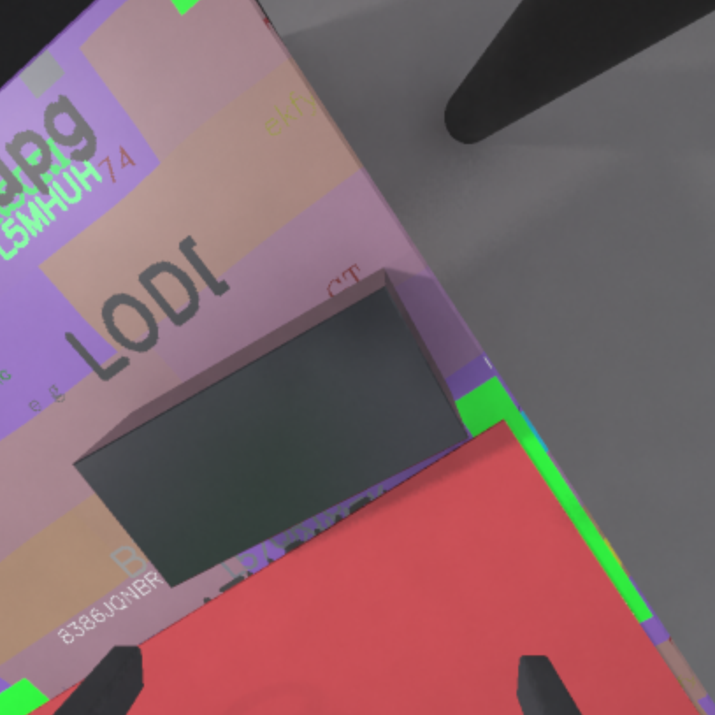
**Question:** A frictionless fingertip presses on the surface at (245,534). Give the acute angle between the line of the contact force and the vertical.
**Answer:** 0°.

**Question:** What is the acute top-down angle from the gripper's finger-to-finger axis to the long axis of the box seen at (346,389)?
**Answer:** 30°.

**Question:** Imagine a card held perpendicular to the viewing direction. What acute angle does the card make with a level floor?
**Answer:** 14°.

